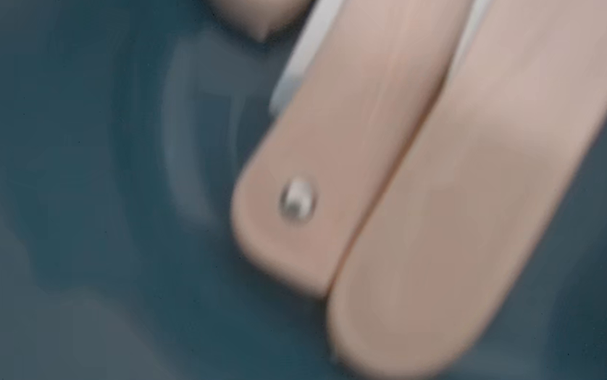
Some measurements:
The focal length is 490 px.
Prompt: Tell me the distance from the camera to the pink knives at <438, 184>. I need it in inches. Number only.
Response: 3.0

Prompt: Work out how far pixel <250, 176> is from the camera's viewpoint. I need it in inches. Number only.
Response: 2.9

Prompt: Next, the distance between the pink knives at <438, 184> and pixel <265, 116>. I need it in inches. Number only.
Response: 1.2

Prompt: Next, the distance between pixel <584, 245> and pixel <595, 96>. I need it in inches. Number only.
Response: 1.0

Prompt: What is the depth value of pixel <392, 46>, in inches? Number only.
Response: 3.1

